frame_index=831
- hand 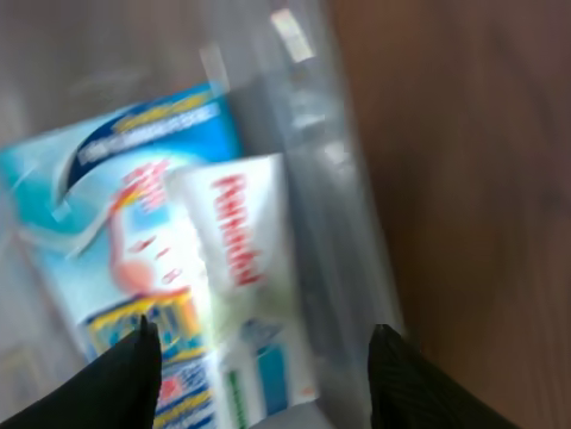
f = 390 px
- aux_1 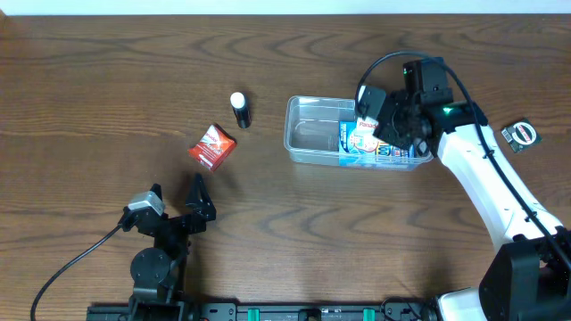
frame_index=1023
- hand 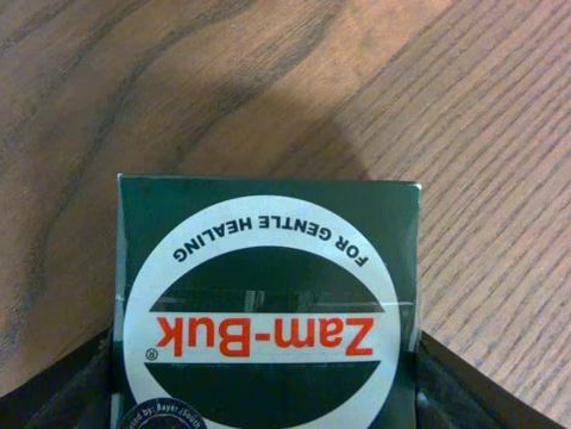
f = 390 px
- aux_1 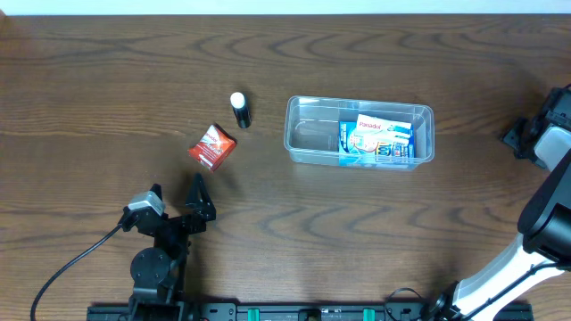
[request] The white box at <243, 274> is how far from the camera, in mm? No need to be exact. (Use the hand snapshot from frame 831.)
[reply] 177
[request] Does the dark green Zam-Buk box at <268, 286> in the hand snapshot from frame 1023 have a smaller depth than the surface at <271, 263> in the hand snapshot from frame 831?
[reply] Yes.
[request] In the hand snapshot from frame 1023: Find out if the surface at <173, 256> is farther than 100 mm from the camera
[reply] No.
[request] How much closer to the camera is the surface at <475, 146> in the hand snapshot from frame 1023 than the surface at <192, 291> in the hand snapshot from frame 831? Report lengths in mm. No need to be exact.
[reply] 61
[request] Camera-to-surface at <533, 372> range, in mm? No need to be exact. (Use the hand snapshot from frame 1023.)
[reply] 112
